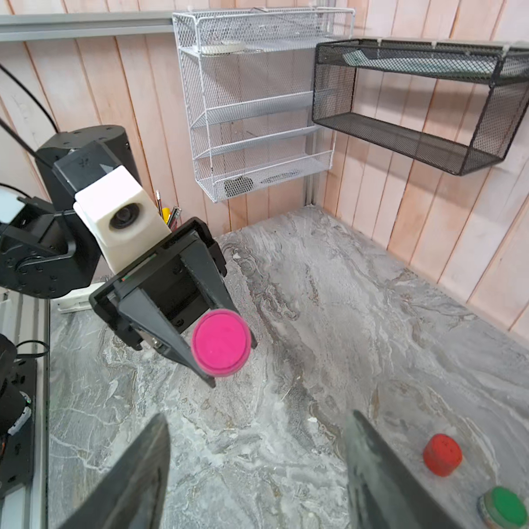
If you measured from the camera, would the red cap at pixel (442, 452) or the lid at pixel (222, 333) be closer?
lid

